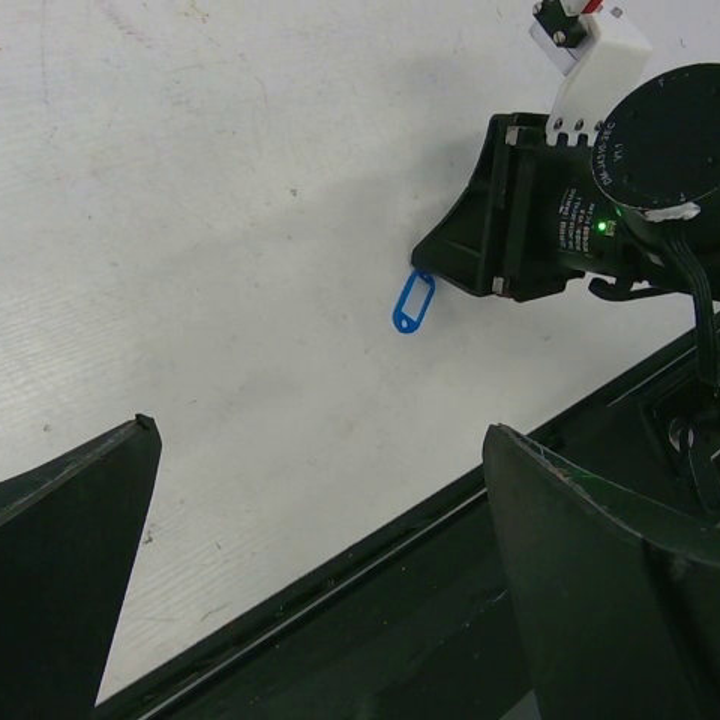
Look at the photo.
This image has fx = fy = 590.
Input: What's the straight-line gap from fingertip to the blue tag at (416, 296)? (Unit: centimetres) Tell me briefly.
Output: About 27.7 cm from the blue tag at (416, 296).
